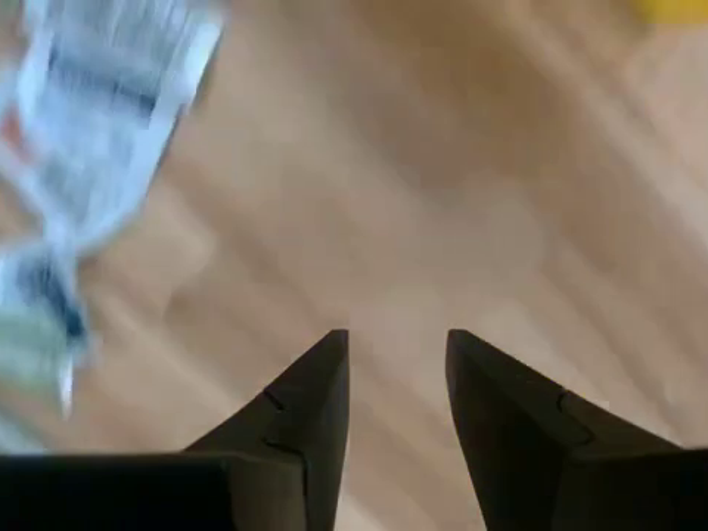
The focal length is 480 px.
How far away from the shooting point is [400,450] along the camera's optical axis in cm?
19.4

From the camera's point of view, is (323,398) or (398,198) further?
(398,198)

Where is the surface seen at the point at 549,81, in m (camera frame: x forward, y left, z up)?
(0.160, -0.066, 0.062)

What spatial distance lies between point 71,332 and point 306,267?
9.4cm

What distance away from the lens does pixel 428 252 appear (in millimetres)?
175

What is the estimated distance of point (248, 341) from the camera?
0.609 feet

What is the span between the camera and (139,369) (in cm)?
19.0

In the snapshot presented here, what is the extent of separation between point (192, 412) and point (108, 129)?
4.41 inches

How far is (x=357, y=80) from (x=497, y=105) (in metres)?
0.049

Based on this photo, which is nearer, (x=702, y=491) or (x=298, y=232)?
(x=702, y=491)

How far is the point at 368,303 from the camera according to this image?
7.11 inches

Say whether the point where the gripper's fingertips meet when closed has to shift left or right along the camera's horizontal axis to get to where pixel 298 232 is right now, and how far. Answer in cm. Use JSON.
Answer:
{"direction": "left", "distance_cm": 3.2}

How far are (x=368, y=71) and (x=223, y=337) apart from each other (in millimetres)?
111

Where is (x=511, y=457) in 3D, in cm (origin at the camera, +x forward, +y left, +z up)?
(7.1, -2.4, -2.9)

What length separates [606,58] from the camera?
0.519 feet

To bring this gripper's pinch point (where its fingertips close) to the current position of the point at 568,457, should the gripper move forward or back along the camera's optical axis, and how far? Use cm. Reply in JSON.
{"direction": "back", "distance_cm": 5.3}

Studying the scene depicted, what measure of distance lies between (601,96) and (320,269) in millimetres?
114

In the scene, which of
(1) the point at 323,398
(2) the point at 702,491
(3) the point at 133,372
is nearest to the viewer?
(2) the point at 702,491

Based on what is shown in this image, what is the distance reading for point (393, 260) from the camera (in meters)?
0.176

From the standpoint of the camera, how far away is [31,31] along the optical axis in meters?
0.161

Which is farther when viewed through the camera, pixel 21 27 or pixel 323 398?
pixel 21 27

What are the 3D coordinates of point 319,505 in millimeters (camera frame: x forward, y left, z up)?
(69, 5, -35)

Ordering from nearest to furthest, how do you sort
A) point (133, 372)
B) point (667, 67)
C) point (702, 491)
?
point (702, 491)
point (667, 67)
point (133, 372)

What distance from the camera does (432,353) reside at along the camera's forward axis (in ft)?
0.603

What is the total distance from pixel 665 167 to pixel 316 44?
0.422 ft

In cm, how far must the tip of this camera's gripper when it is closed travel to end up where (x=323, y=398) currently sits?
4.1

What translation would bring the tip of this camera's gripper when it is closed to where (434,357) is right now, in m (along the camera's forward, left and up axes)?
(0.075, -0.019, -0.017)
